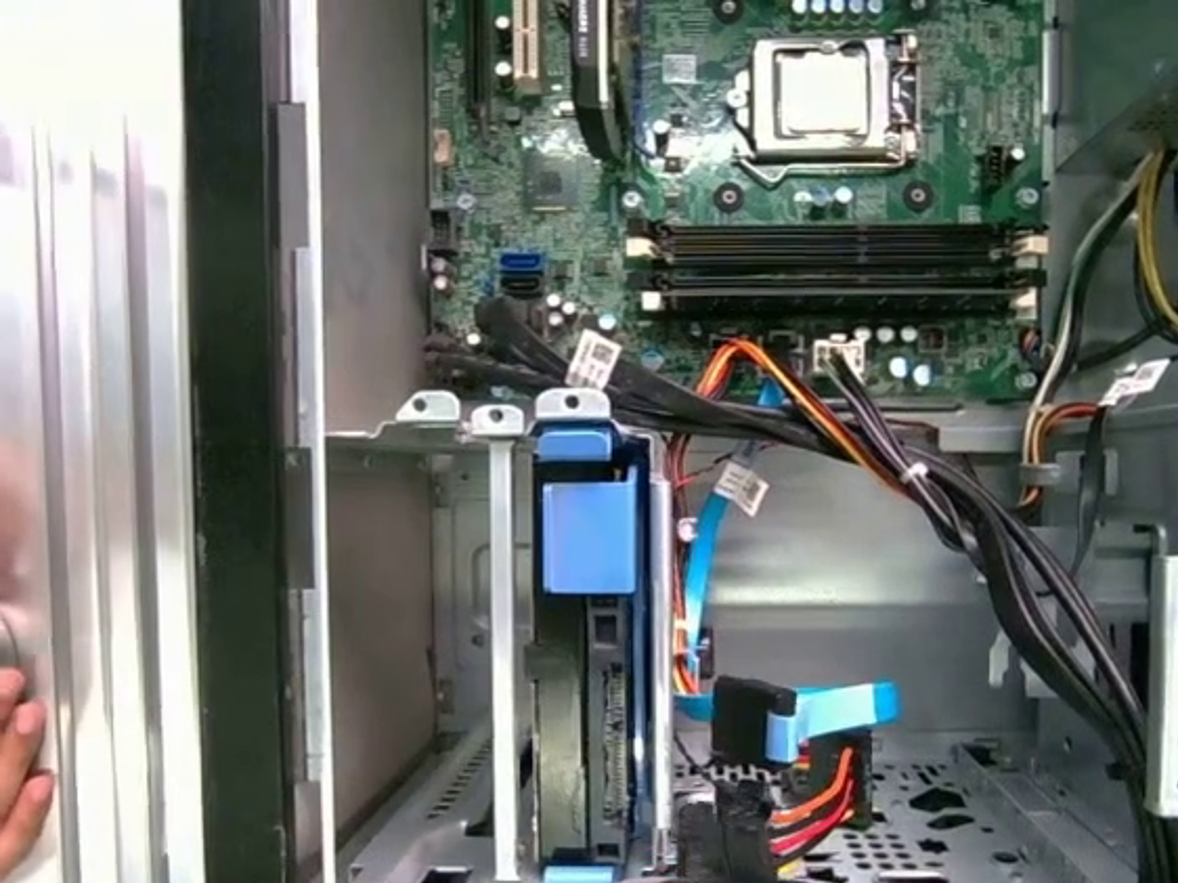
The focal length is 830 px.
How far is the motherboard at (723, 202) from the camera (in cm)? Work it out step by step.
Actual span ~ 24.4 cm
Edges: (430, 202), (1040, 202)
Span in the image = 1040 - 430 = 610 px
Distance = focal length * actual span / span in the image = 830 * 24.4 / 610 = 33.2 cm
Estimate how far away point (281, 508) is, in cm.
18.3
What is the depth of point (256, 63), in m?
0.18
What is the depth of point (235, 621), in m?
0.18
